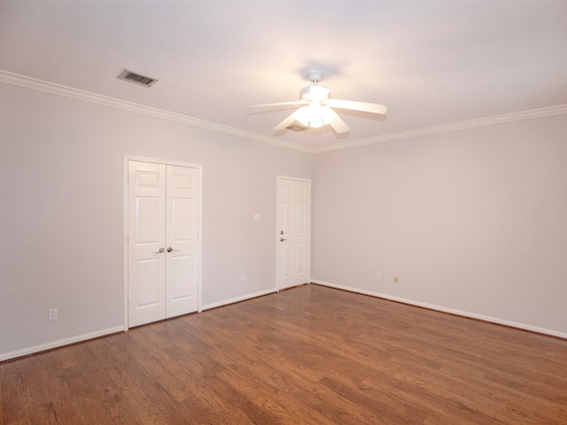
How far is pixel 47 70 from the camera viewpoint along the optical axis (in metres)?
2.79

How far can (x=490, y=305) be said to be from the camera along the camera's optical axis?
3.97 m

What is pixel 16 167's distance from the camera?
2.97 metres

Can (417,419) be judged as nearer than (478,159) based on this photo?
Yes

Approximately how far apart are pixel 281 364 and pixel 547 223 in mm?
3586

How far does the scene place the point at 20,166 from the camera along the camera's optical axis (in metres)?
2.99

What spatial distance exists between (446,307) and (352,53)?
151 inches

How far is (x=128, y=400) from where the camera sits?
2385 mm

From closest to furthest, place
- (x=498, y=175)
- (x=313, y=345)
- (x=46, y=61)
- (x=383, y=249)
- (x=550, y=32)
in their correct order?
(x=550, y=32)
(x=46, y=61)
(x=313, y=345)
(x=498, y=175)
(x=383, y=249)

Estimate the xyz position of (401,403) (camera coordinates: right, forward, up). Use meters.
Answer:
(0.93, 2.32, -1.51)

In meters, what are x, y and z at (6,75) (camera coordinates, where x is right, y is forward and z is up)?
(-2.61, 2.86, 1.30)

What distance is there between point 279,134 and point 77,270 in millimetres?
3403

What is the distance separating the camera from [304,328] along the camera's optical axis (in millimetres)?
3775

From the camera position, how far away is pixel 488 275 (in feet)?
13.1

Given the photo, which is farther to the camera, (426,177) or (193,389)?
(426,177)

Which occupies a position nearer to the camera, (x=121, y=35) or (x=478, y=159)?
(x=121, y=35)

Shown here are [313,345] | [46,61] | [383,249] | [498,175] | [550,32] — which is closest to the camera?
[550,32]

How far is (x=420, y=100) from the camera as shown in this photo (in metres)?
3.34

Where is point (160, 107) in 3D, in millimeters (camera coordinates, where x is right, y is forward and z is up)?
(-1545, 3794, 1324)

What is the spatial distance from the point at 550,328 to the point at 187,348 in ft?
14.1

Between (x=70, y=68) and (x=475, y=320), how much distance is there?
5539 mm

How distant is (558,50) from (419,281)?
3336 mm

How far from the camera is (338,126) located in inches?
116
